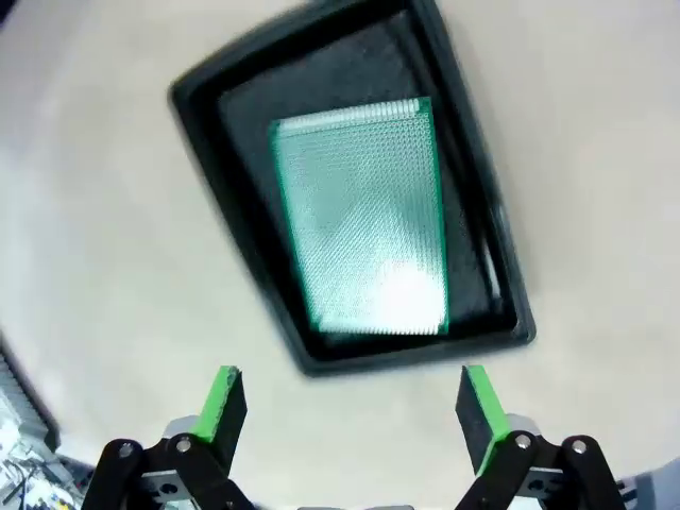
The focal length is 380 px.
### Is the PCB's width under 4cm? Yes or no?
no

